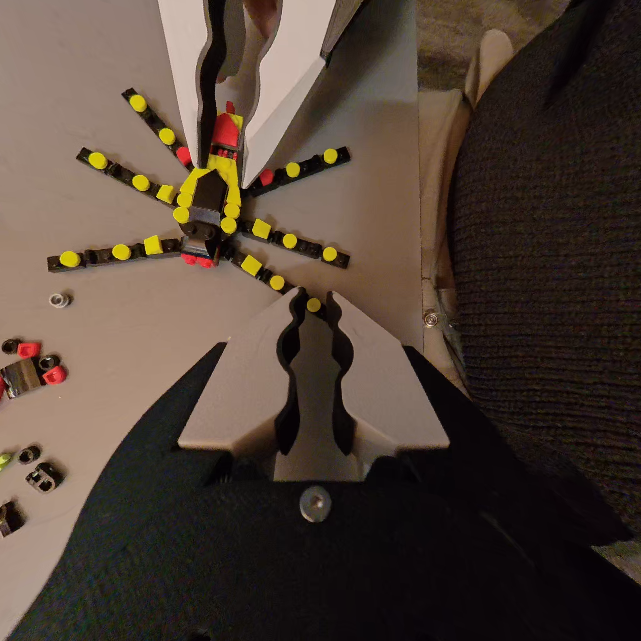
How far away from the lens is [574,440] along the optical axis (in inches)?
4.96

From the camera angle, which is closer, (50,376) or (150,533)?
(150,533)

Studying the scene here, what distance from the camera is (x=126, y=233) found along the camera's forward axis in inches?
6.02

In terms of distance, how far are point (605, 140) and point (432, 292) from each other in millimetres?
112

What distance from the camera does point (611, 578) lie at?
0.193 m

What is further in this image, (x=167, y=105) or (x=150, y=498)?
(x=167, y=105)

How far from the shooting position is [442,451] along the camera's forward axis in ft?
0.207

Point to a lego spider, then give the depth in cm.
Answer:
[208,194], 13.9 cm

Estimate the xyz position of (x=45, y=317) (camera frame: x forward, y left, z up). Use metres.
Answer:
(0.143, 0.146, 0.002)

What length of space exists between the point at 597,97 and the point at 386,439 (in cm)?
20.9

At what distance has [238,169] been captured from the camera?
0.454ft

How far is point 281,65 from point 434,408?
5.58 inches

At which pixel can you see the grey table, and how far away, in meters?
(104, 330), 0.146 meters

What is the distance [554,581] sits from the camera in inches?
1.74

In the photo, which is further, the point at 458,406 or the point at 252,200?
the point at 252,200

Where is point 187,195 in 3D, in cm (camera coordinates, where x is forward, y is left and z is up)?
(14.0, 6.9, 6.5)

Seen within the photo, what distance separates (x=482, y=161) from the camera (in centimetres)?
16.1

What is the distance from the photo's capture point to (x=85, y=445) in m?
0.138

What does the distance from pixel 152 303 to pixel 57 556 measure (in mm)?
131
